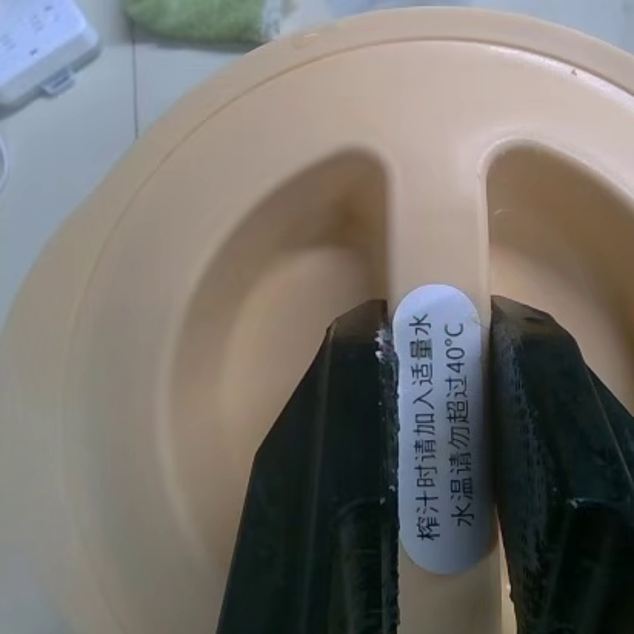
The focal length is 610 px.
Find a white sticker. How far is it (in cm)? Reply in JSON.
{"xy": [445, 483], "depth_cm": 8.3}
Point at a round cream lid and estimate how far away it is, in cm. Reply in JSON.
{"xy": [376, 156], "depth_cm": 10.5}
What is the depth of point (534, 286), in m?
0.121
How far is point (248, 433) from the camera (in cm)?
11.1
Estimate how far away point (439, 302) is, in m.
0.091
